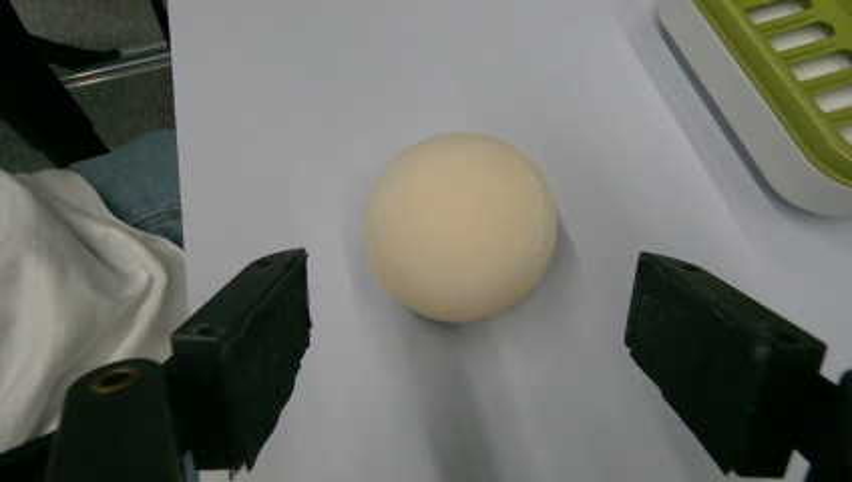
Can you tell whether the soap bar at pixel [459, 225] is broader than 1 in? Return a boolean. true
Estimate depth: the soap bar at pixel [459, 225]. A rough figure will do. approx. 5 in
